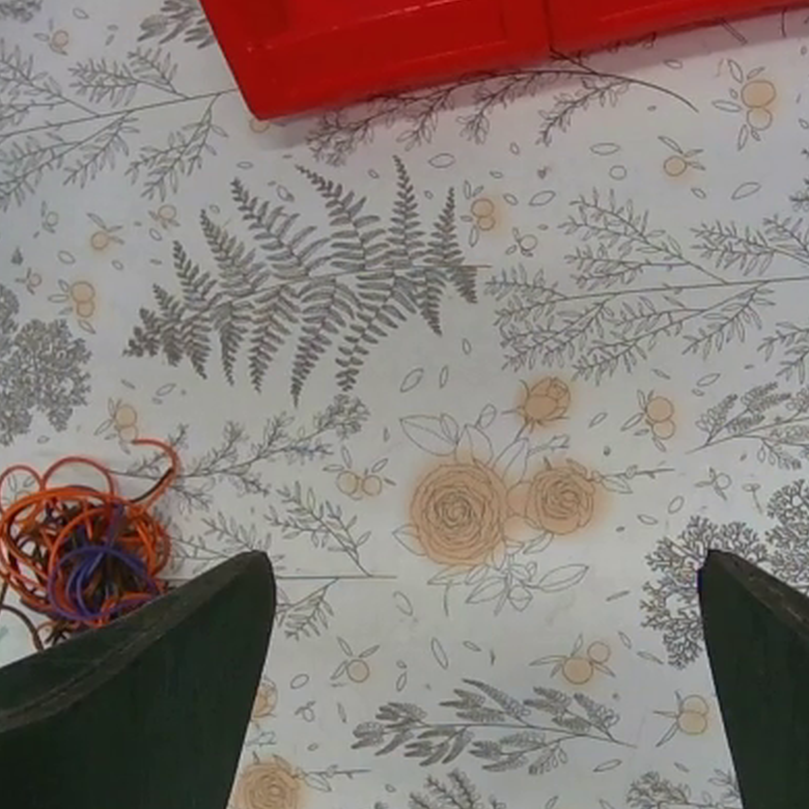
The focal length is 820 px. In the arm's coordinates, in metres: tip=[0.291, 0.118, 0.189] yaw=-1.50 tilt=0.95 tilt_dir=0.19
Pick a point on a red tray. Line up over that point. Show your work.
Red tray: at (314, 34)
Going straight down, the gripper lands at: (563, 547)
Offset right in the image ≈ -0.088 m
Offset up in the image ≈ 0.188 m
Image right, in the arm's axes = (cos(yaw), sin(yaw)) = (cos(-1.50), sin(-1.50)) = (0.071, -0.997)
Image up, in the arm's axes = (-sin(yaw), cos(yaw)) = (0.997, 0.071)
Move = offset right × image right + offset up × image up = -0.088 × (0.071, -0.997) + 0.188 × (0.997, 0.071) = (0.181, 0.101) m
Target = tip + move = (0.291, 0.118) + (0.181, 0.101) = (0.472, 0.219) m
Distance to move = √(0.181² + 0.101²) = 0.207 m
Lined up to begin with (within 0.02 m)? 0.207 ≥ 0.02, so no
